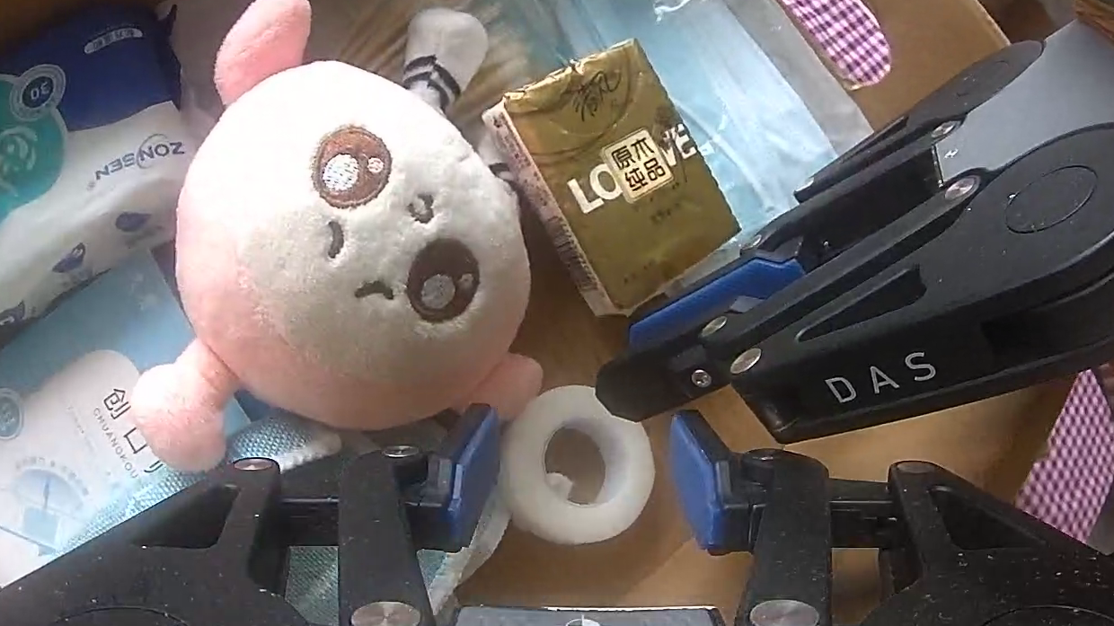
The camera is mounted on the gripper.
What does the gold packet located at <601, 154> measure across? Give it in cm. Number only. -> 5
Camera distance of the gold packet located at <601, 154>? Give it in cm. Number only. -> 19
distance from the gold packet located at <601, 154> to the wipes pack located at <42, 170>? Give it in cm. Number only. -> 16
